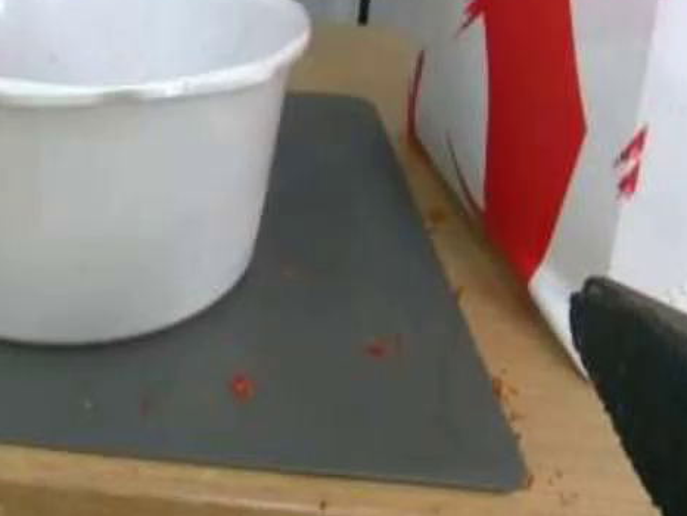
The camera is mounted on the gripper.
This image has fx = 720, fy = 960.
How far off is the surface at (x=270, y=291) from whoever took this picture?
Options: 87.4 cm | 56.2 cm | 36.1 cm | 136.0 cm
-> 36.1 cm
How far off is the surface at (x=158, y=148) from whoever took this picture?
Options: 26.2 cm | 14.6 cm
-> 26.2 cm
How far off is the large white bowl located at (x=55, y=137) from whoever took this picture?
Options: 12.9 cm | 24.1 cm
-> 24.1 cm
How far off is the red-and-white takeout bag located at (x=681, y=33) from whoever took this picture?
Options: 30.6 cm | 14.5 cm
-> 30.6 cm
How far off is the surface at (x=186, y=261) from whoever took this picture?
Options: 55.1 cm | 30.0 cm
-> 30.0 cm
